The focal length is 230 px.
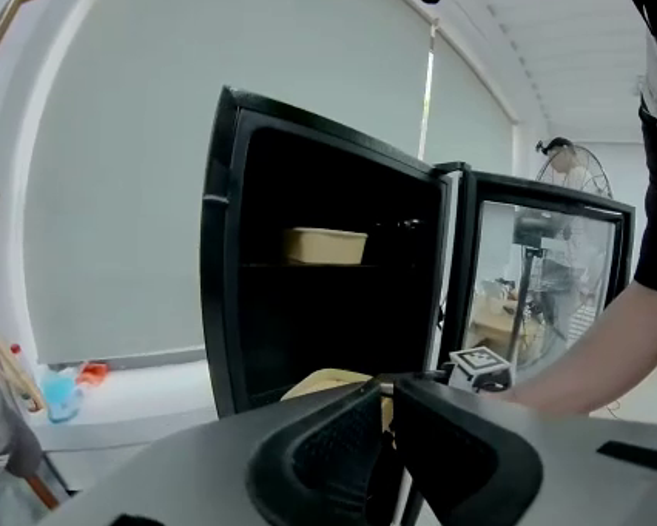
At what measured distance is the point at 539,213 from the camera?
300mm

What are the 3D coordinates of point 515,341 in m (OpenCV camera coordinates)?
(0.349, 0.155, 0.337)

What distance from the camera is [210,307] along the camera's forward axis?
0.730 feet

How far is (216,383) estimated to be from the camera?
23.3 cm

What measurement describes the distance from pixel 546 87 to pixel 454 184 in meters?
2.967

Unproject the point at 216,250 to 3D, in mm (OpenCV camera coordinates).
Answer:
(-104, -11, 215)

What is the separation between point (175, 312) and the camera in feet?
2.697

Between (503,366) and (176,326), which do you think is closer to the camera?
(503,366)

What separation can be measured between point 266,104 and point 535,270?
1.599 feet

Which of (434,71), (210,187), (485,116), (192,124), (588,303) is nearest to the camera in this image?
(210,187)

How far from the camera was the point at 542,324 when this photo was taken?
0.317m

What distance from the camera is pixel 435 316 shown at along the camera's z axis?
389mm

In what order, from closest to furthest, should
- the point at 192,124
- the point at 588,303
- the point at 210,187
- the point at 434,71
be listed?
the point at 210,187
the point at 588,303
the point at 192,124
the point at 434,71

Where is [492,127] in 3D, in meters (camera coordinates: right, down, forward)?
(1.499, -1.348, 1.680)

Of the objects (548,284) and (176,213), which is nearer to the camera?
(548,284)

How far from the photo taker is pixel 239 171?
0.213m

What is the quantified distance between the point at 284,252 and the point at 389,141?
1093mm

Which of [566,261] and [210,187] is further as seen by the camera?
[566,261]

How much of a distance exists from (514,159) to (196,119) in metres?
2.980

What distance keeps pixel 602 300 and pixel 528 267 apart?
0.629ft

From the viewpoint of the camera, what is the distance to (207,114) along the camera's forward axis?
74.0cm

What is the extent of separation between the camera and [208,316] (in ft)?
0.735

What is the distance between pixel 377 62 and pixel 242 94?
1.261 metres
